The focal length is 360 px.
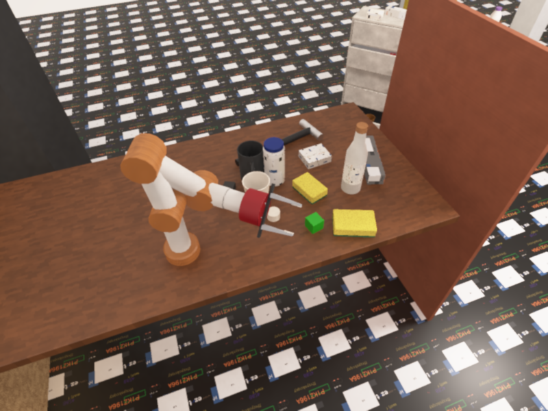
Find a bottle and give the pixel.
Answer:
(355, 161)

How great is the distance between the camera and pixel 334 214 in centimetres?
101.5

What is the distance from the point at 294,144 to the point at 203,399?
1.08 metres

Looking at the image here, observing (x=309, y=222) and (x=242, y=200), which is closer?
(x=242, y=200)

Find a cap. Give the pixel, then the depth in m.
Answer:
[273, 214], 1.030 m

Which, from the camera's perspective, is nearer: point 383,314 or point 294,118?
point 294,118

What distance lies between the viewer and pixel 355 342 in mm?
1610

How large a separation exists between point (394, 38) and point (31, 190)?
6.677 feet

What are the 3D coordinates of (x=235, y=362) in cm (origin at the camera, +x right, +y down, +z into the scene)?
(-16.4, 67.9, 156.6)

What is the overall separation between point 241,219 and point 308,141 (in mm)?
534

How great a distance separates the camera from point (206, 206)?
2.939 feet

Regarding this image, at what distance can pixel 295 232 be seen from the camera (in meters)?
1.01

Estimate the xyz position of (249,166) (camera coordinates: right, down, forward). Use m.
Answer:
(-0.073, -0.116, 1.090)

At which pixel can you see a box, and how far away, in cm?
(314, 156), 118.9 cm

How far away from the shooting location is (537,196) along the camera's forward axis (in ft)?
7.10

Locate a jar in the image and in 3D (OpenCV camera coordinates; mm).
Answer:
(274, 160), at (1, -130, 1052)

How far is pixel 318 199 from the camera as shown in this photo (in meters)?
1.09

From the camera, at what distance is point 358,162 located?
1.01m

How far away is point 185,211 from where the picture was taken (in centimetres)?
107.8

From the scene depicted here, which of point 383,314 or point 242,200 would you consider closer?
point 242,200

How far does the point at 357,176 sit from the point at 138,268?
658mm
